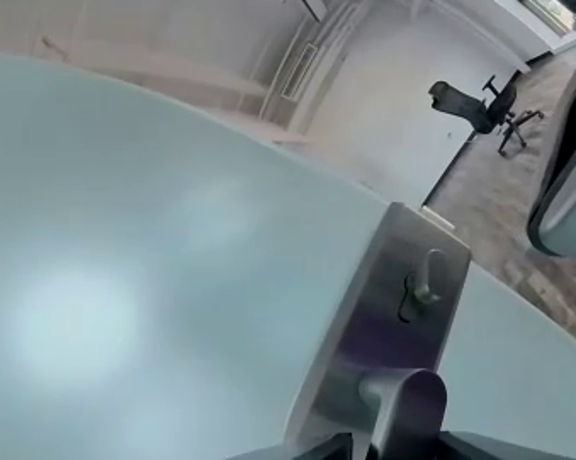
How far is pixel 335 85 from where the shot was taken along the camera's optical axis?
4389 millimetres

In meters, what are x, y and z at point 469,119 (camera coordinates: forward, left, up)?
(2.279, -1.760, 1.303)

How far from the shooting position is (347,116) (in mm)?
4499

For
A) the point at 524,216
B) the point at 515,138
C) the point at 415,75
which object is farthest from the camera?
the point at 415,75

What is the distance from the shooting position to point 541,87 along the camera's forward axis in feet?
6.55

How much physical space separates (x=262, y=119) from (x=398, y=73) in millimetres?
2277

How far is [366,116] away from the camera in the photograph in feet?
14.26

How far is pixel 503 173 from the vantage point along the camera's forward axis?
1.99 m

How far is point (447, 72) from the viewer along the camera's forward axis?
3416 millimetres

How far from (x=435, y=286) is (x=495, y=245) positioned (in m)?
2.05

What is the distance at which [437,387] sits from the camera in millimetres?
69

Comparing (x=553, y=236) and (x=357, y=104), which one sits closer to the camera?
(x=553, y=236)

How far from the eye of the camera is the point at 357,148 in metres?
4.63

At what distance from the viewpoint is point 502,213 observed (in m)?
1.68

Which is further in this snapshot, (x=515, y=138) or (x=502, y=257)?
(x=515, y=138)

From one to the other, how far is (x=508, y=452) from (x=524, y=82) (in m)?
4.34

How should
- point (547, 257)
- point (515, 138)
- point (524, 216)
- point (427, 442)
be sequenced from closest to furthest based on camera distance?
1. point (427, 442)
2. point (547, 257)
3. point (524, 216)
4. point (515, 138)

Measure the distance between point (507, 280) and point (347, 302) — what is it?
1.71m

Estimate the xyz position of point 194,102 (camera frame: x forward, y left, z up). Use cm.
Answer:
(346.0, 124.3, 163.3)

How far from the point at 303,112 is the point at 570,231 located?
5002mm

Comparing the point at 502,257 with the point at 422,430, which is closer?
the point at 422,430

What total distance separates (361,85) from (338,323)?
4.90 m

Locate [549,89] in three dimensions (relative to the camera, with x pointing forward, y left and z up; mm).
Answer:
(1822, -2534, 1826)
